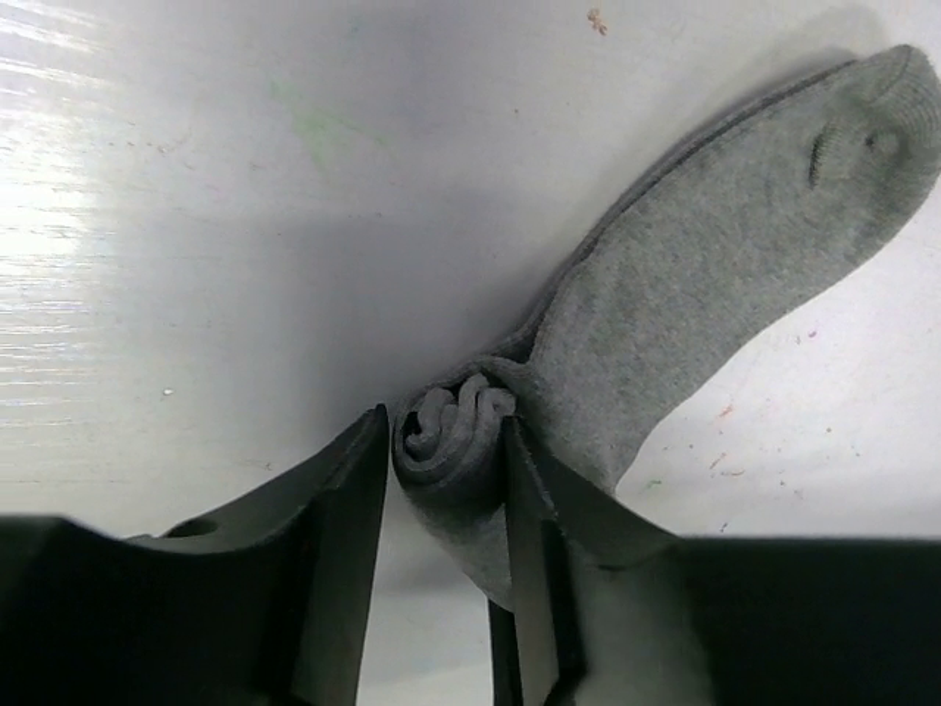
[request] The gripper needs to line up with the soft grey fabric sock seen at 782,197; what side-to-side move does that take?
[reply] I'd say 9.2 centimeters right.
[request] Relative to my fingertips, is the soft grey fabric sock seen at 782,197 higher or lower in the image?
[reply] The soft grey fabric sock seen at 782,197 is higher in the image.
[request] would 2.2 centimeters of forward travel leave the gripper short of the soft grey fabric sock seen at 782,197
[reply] Yes
